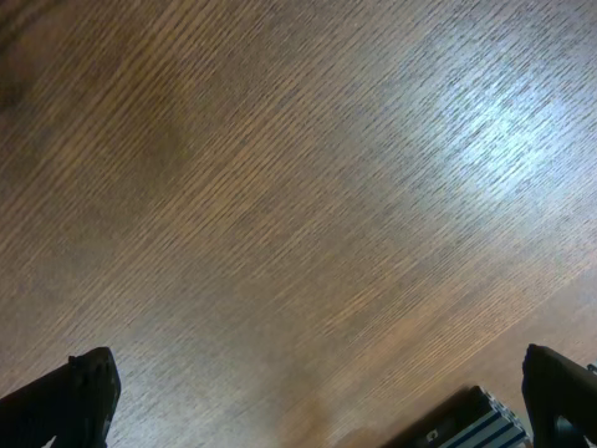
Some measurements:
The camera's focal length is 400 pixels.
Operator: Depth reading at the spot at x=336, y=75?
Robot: 6.7in.
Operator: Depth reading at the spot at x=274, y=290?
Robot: 8.8in.
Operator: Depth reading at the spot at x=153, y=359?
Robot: 9.3in.
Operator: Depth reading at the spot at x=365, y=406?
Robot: 11.3in.
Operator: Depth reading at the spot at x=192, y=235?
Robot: 7.9in.
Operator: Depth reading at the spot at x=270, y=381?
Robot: 10.2in.
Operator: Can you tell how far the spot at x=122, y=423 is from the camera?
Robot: 10.2in.
